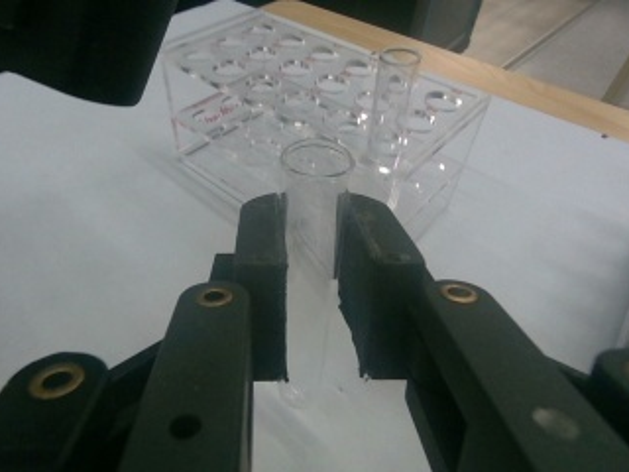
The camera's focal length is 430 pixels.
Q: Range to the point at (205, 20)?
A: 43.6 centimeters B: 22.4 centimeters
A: A: 43.6 centimeters
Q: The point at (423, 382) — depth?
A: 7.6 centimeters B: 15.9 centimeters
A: A: 7.6 centimeters
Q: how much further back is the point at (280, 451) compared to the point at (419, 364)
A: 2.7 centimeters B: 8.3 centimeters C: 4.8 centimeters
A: B: 8.3 centimeters
